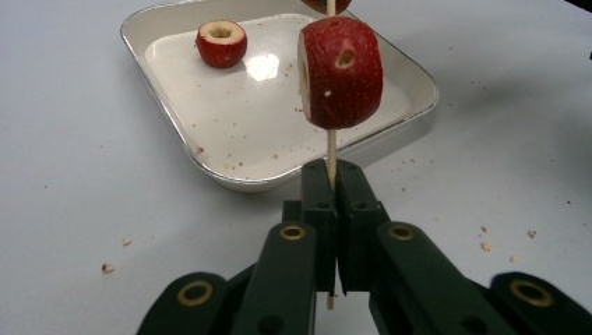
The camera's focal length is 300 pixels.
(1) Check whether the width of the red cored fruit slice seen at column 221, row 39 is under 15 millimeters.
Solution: No
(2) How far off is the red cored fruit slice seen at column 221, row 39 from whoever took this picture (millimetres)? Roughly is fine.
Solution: 173 millimeters
